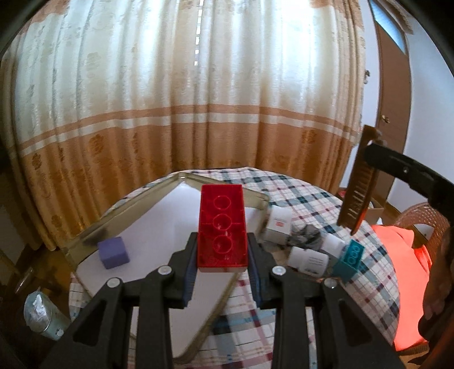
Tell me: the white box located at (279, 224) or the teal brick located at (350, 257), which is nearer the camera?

The teal brick.

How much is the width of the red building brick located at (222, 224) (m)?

0.032 meters.

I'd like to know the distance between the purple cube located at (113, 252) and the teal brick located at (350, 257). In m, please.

0.327 meters.

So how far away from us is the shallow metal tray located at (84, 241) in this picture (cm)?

17.6 centimeters.

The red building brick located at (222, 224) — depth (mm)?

116 millimeters.

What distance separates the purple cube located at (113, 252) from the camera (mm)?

185 millimeters.

